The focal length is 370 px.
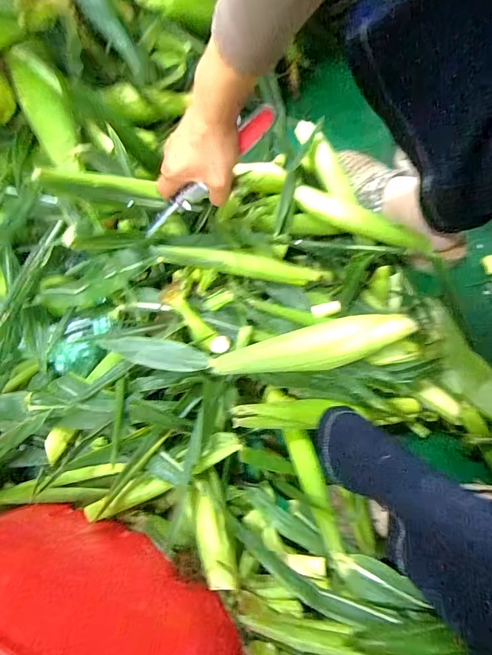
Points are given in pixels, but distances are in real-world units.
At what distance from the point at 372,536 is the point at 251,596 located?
0.127 meters

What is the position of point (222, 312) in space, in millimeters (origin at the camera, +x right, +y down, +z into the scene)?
(-28, -18, 443)

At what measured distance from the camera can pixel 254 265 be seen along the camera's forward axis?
1.441 ft

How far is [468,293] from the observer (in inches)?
20.81

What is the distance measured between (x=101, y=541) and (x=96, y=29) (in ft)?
1.819

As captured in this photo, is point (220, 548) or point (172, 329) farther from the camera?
point (172, 329)

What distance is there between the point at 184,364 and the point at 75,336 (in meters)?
0.172

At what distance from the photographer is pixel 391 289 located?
1.712 feet

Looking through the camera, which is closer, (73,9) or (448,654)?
(448,654)

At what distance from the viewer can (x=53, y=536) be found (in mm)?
346

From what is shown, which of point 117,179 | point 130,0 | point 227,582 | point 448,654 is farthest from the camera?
point 130,0

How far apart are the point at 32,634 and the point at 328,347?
0.322 metres

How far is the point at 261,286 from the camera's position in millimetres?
455

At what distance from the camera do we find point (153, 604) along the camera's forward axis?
0.316 metres

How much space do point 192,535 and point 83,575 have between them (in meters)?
0.110

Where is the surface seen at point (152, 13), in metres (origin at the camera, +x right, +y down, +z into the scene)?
(-0.133, -0.446, 0.519)

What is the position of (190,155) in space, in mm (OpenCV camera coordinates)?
(-54, -169, 359)

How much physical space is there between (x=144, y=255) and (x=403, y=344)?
0.321 meters

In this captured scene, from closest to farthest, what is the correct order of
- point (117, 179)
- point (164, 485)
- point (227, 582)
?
point (227, 582) → point (164, 485) → point (117, 179)

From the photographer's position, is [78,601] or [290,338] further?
[290,338]

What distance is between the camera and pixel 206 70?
301mm

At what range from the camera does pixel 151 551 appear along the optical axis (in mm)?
368

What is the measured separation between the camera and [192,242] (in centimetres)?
45.8
